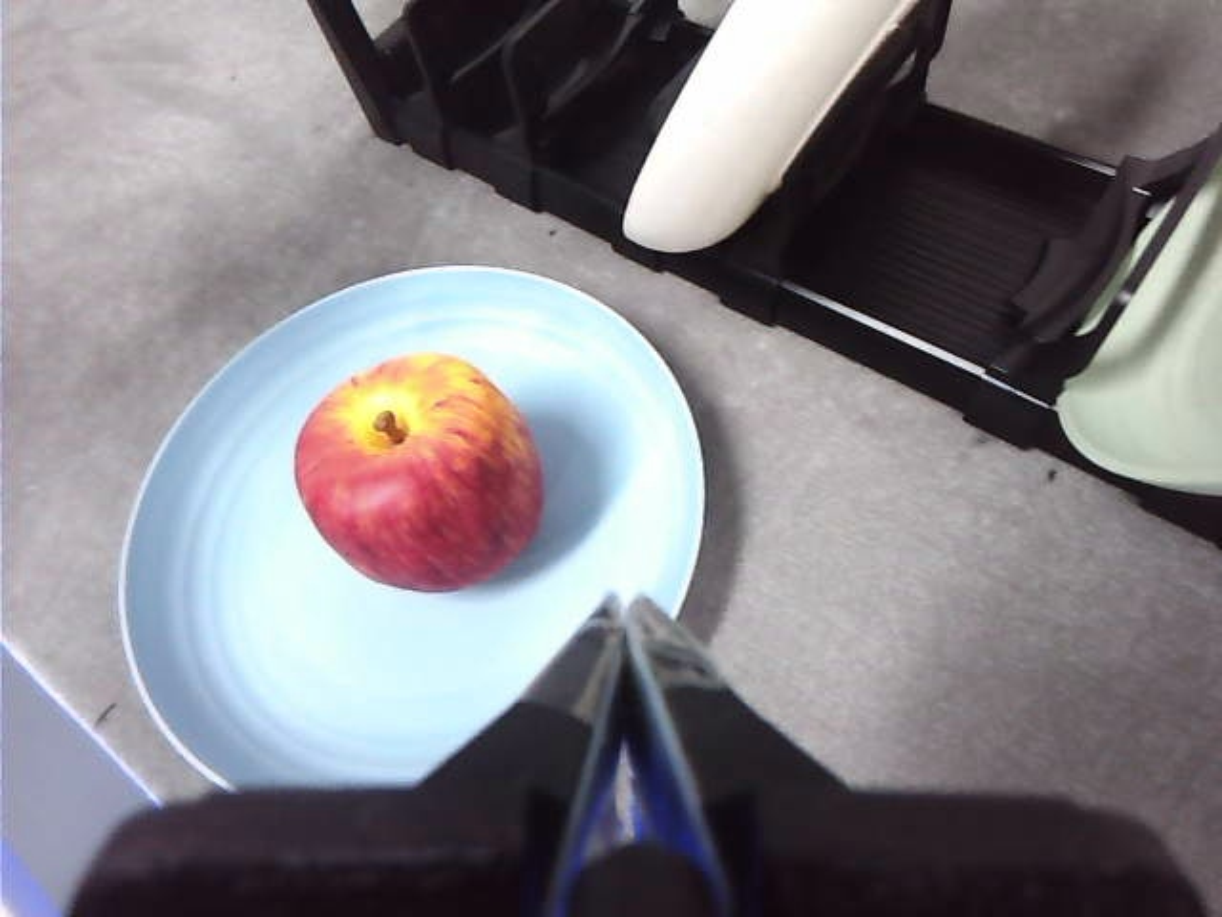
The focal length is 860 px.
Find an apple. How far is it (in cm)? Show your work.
Pixel: (419, 469)
Edge pixels: (350, 379), (495, 573)
Apparent size = sqrt((495 - 350)**2 + (573 - 379)**2) = 242 px
True size ~ 7.5 cm
Depth = focal length * true size / apparent size = 860 * 7.5 / 242 = 26.7 cm
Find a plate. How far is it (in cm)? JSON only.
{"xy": [251, 631], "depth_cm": 29.6}
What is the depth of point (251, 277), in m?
0.383
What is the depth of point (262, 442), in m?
0.330
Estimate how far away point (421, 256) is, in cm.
37.6
